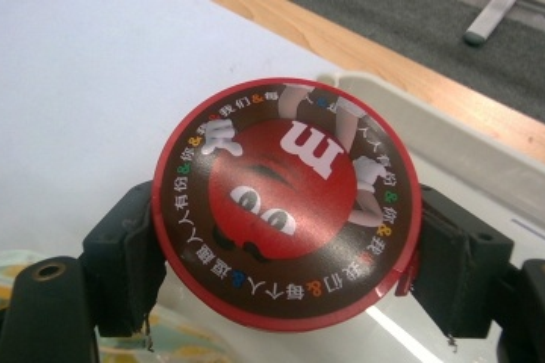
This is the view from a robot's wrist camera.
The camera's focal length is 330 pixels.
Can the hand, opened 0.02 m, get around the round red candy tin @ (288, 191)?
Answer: no
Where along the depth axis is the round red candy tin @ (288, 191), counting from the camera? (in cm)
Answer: 6.5 cm
